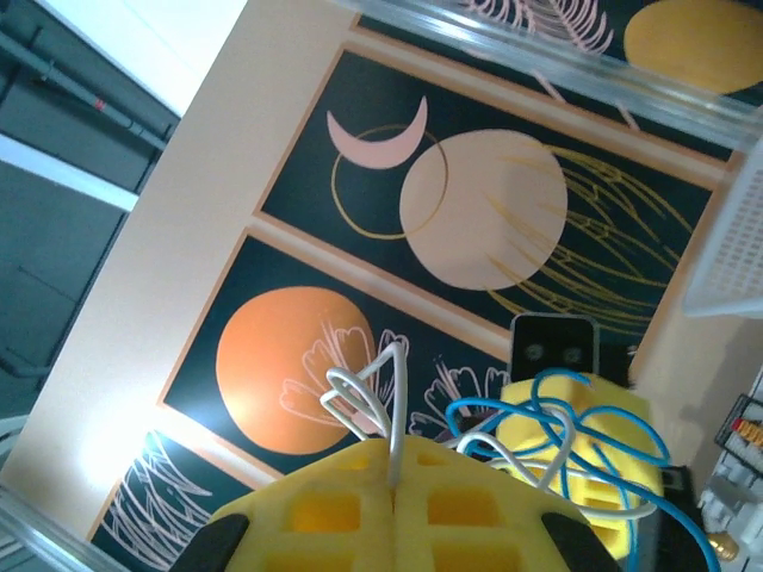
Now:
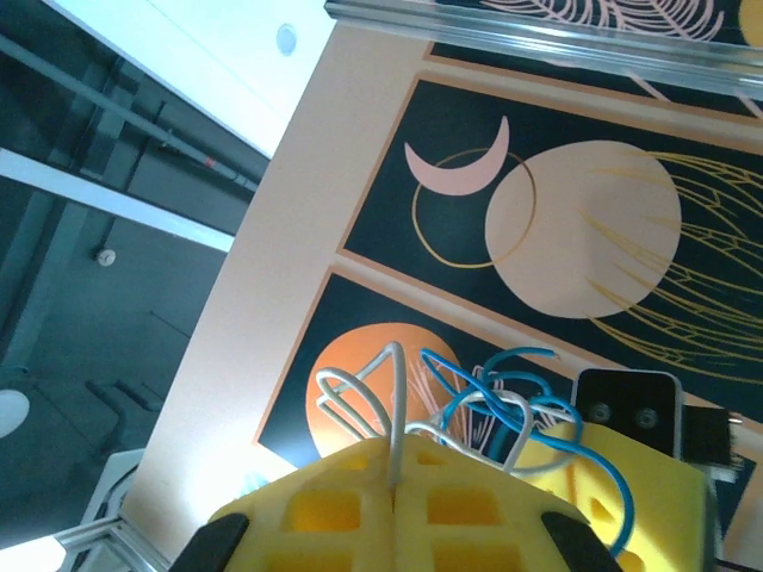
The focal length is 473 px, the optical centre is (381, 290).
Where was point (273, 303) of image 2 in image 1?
[183, 262]
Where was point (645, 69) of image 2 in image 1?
[548, 71]
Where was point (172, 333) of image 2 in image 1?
[47, 292]
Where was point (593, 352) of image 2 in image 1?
[490, 320]
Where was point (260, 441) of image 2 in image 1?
[166, 401]
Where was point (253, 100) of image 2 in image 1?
[154, 42]
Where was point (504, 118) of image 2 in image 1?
[424, 99]
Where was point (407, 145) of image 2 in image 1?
[329, 114]
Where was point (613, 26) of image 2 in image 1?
[525, 27]
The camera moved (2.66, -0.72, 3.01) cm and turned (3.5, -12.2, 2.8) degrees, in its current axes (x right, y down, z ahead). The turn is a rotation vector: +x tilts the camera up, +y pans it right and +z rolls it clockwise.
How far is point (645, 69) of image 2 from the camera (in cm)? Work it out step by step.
Same point in image 1: (548, 71)
Lens distortion: small
Without the rotation = (548, 71) rotated by (-3.5, 12.2, -2.8) degrees = (654, 74)
Parallax in x = 654 - 645 = 9 px, too small to triangulate
Depth by eye ~ 63.4 cm
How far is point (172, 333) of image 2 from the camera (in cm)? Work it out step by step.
Same point in image 1: (47, 292)
Lens distortion: small
Without the rotation = (47, 292) rotated by (-3.5, 12.2, -2.8) degrees = (180, 331)
Parallax in x = 180 - 172 = 8 px, too small to triangulate
Depth by eye ~ 335.1 cm
